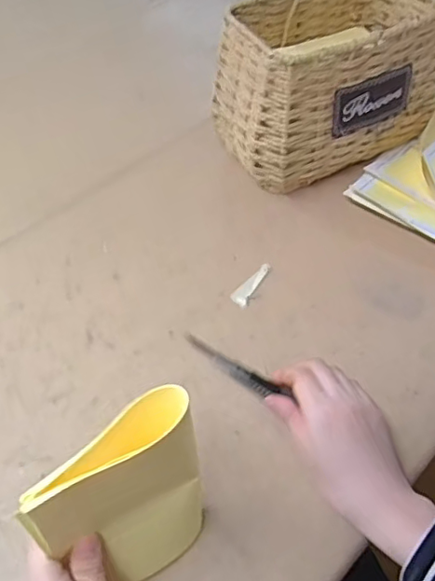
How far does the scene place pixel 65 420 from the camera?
20.05 inches

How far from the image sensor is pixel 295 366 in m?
0.469

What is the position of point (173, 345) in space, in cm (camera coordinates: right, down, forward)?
(-4.2, 5.2, 54.7)

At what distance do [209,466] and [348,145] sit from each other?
384 mm

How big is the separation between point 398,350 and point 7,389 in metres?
0.363

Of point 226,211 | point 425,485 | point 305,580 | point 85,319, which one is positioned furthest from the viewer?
point 425,485

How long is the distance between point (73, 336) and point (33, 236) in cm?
14.1

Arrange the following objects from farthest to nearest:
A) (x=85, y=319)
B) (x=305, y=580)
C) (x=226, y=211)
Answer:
1. (x=226, y=211)
2. (x=85, y=319)
3. (x=305, y=580)

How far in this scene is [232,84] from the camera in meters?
0.614

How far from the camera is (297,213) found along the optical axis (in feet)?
2.108

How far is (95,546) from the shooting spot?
1.193 ft

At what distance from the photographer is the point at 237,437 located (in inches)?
19.31

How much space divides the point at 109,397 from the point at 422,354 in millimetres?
293

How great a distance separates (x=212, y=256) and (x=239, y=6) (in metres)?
0.275

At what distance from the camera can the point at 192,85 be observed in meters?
0.783

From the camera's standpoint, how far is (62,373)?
533 millimetres

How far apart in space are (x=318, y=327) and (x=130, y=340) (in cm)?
18.2

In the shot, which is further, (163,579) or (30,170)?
(30,170)

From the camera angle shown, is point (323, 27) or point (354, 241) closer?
point (354, 241)

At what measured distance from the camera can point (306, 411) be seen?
0.441 metres

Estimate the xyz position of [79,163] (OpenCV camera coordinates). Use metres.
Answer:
(-0.168, -0.155, 0.693)

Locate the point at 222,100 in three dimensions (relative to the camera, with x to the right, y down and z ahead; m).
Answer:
(0.005, -0.216, 0.639)

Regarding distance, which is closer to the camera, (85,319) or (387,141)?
(85,319)
